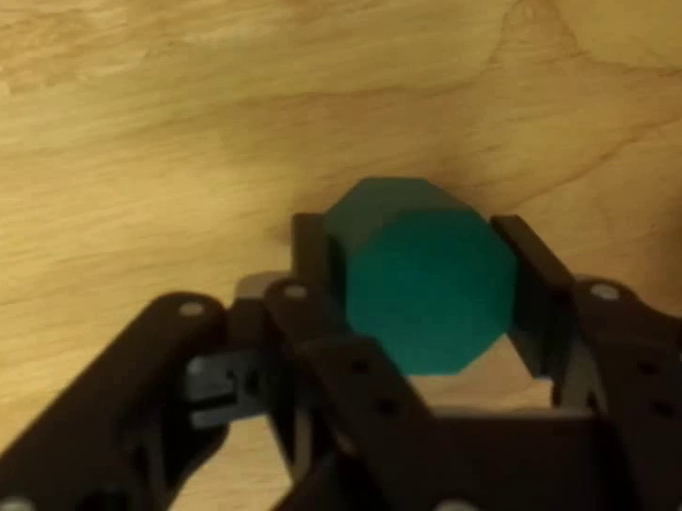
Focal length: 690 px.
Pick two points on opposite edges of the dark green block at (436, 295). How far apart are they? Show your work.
Physical size ≈ 5.0 cm
Edge pixels: (350, 191), (484, 352)
Apparent size = √((484 - 350)² + (352 - 191)²) = 209 px
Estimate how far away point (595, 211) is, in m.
0.19
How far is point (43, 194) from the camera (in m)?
0.17
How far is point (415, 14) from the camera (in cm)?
17.2
